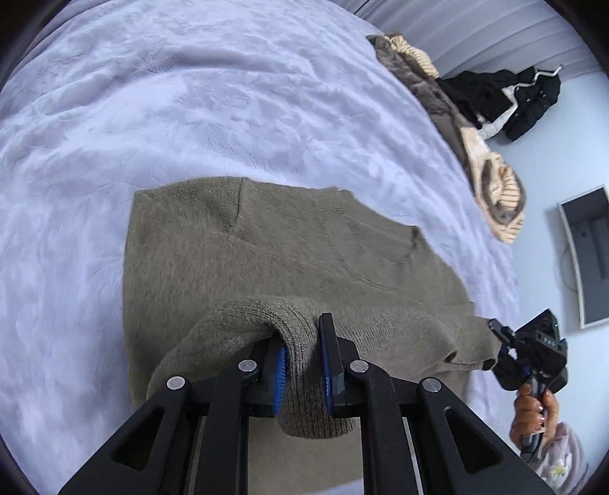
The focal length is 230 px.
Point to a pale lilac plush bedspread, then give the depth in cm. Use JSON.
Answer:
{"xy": [190, 99], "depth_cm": 17.4}

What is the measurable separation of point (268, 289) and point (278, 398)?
0.11m

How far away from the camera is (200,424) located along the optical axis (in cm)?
6.0

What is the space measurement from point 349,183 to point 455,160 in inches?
15.40

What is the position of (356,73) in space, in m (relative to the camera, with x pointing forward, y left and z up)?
(0.333, -0.095, 0.354)

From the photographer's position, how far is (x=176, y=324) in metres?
0.14

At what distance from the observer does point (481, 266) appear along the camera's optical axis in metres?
0.41

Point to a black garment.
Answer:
[506, 99]

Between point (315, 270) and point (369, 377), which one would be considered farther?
point (315, 270)

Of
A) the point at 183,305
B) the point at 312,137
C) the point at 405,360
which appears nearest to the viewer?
the point at 183,305

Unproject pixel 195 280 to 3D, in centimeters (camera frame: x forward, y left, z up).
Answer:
(14.9, 7.6, -1.4)

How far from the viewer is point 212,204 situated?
16.7 centimetres

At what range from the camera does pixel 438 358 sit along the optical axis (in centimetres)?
17.4

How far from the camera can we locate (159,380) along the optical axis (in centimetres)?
10.3

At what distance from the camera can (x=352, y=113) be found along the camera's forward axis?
0.28m

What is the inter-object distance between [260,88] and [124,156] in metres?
0.16

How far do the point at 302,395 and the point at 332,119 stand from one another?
0.30 m

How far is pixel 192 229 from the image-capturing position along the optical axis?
0.517ft
